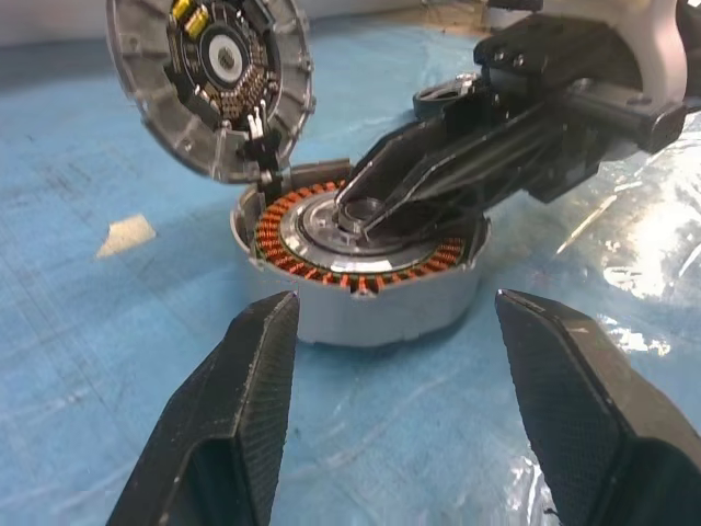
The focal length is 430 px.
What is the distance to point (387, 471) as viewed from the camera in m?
0.115

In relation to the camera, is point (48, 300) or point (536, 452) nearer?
point (536, 452)

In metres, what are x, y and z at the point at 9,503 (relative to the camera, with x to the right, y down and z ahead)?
(-0.086, 0.060, 0.106)

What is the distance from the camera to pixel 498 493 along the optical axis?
0.111 metres

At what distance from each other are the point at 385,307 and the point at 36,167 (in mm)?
259

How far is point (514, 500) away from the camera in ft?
0.360

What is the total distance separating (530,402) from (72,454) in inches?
4.70

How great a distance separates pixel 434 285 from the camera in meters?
0.134

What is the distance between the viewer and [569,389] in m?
0.072

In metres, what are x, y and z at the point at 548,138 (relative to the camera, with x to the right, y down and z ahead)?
(0.063, -0.041, 0.138)

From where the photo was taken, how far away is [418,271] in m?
0.140

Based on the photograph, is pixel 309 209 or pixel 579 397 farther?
pixel 309 209

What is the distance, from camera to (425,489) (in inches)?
4.39

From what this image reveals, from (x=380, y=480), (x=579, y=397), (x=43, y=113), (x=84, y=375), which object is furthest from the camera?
(x=43, y=113)

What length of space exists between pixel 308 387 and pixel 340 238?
5.0 centimetres

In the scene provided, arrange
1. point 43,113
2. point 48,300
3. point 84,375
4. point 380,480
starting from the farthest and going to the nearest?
point 43,113, point 48,300, point 84,375, point 380,480

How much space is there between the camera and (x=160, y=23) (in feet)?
0.428

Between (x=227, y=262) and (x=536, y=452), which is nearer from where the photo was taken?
(x=536, y=452)

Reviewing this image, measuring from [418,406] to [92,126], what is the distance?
0.323 meters

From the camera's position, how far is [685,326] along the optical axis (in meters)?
0.162

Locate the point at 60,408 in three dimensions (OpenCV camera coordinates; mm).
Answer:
(-88, 43, 127)

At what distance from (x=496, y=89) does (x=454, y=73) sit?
33.1 cm

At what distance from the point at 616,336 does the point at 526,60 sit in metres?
0.103
